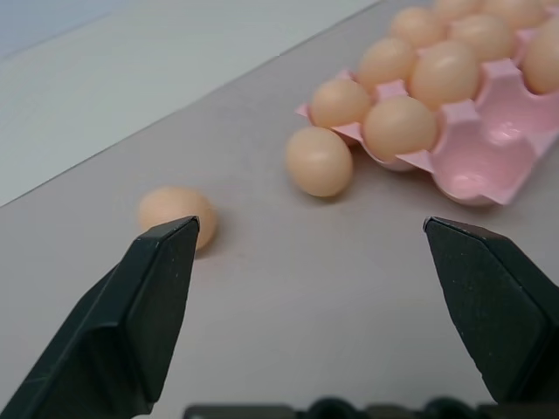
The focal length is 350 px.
distant one of point x=158, y=208, point x=527, y=315 - point x=158, y=208
distant one of point x=527, y=313, point x=468, y=113 - point x=468, y=113
distant one of point x=71, y=166, point x=256, y=153 - point x=71, y=166
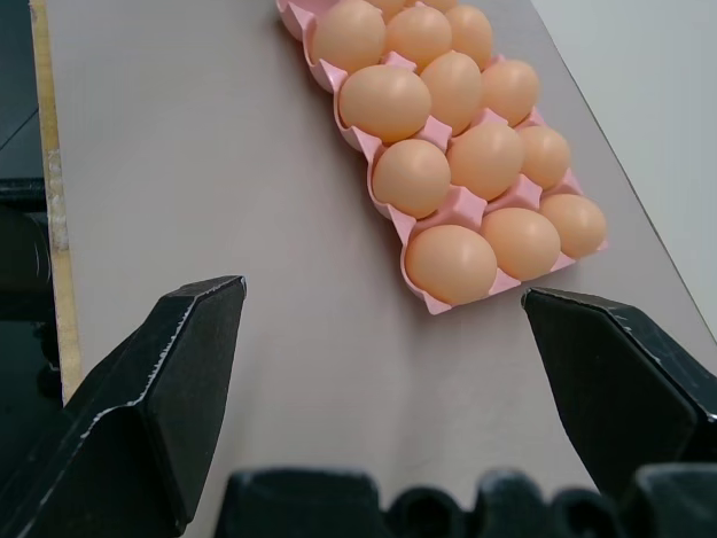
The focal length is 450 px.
distant one of point x=520, y=209, point x=133, y=379 - point x=520, y=209
distant one of point x=423, y=423, point x=240, y=293 - point x=423, y=423
distant one of point x=622, y=357, point x=304, y=308 - point x=304, y=308
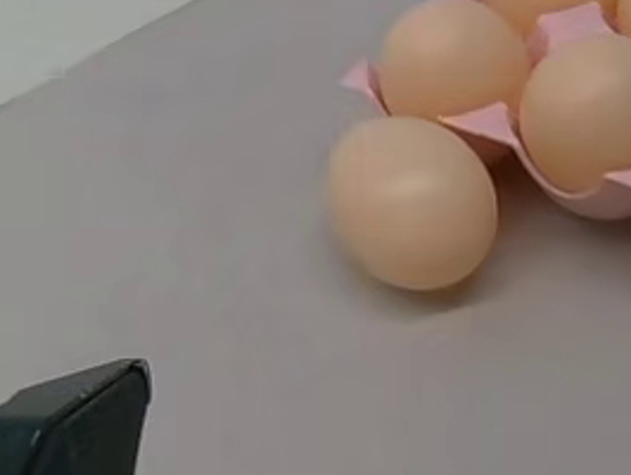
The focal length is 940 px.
distant one of point x=489, y=362, point x=22, y=89 - point x=22, y=89
distant one of point x=48, y=241, point x=373, y=286 - point x=48, y=241
distant one of point x=304, y=431, point x=134, y=248 - point x=134, y=248
